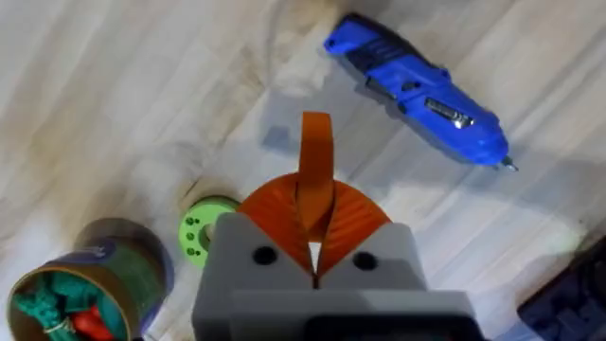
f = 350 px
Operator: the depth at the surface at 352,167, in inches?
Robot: Around 15.2 in
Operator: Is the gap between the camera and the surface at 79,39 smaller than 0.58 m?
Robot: Yes
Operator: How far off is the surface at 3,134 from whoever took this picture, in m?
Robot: Around 0.417 m
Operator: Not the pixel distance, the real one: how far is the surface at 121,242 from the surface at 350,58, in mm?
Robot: Around 337 mm
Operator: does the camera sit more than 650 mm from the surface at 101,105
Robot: No
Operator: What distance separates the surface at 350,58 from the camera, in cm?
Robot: Around 33.1 cm
